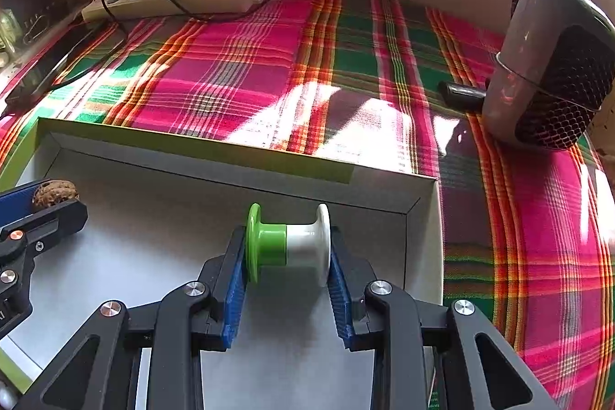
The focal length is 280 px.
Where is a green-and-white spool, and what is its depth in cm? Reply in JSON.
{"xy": [271, 244], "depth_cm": 10.0}
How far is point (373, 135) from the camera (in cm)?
17.0
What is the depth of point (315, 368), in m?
0.097
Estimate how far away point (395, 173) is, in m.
0.111
